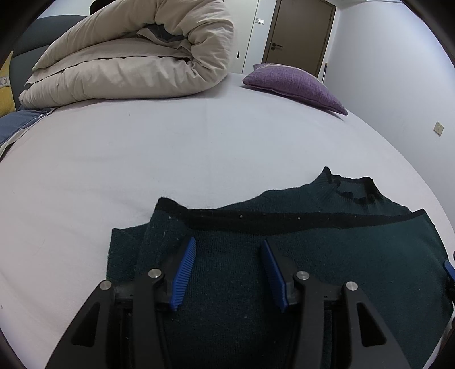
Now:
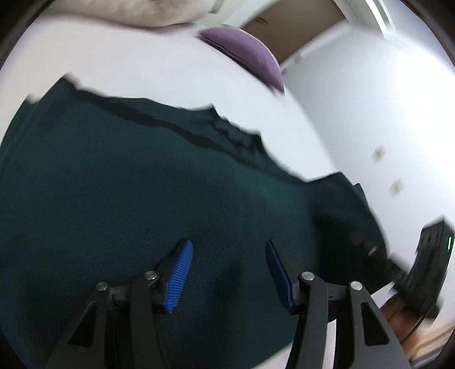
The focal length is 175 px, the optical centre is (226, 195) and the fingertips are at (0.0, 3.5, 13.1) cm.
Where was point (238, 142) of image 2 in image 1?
[361, 199]
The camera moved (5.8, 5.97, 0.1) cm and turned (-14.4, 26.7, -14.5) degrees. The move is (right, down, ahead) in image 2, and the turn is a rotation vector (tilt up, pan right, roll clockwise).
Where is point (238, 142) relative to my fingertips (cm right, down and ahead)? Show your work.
Match in image 1: (361, 199)
Lens distortion: too large to triangulate
Estimated depth: about 22.4 cm
Right of the camera: about 1.5 cm
Down from the camera: about -7.1 cm
From the fingertips = (right, down, depth) - fingertips = (1.5, -7.1, 22.4) - (0.0, 3.5, 13.1) = (1.5, -10.6, 9.3) cm
Between the fingers? no
